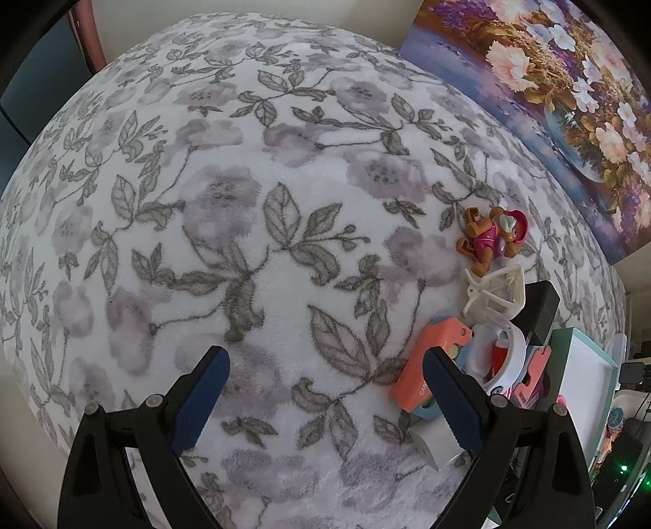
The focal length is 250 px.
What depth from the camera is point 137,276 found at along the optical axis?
5.77 inches

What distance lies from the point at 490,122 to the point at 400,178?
0.770 ft

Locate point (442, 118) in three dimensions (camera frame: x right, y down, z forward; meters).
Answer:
(0.140, -0.192, 0.228)

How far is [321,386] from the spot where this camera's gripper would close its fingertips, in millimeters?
40

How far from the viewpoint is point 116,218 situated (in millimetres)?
152

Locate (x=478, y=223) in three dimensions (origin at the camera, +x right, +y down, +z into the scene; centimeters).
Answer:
(12.6, -4.7, 17.4)

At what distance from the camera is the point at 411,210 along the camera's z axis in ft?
0.62

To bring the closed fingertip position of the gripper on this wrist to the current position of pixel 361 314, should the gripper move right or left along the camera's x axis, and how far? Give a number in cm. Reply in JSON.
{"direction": "right", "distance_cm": 2.5}

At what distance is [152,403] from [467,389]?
11.1cm

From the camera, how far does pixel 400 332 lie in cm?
16.7

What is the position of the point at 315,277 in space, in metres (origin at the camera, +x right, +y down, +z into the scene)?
(-0.006, -0.002, 0.167)

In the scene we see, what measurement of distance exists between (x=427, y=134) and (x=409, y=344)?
21.0 cm

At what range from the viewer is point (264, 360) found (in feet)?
0.49

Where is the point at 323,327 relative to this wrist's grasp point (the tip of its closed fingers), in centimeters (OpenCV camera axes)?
(-0.1, -0.4, 3.0)

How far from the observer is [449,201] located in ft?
0.65

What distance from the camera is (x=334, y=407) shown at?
14.9cm

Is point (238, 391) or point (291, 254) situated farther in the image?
point (291, 254)

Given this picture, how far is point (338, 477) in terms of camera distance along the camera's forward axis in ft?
0.45

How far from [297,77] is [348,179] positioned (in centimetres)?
15.9

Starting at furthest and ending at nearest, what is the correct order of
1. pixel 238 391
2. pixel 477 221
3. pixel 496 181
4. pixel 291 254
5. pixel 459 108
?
pixel 459 108, pixel 496 181, pixel 477 221, pixel 291 254, pixel 238 391

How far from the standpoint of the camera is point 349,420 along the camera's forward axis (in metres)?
0.15

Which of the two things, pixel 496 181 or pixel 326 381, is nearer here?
pixel 326 381

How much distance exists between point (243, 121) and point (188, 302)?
0.542ft

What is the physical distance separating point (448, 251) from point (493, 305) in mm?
59

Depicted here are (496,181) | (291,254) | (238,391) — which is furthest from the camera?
(496,181)

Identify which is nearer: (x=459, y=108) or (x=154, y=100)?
(x=154, y=100)

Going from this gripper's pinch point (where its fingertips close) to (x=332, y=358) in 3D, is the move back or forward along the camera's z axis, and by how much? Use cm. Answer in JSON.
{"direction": "forward", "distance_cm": 2.6}
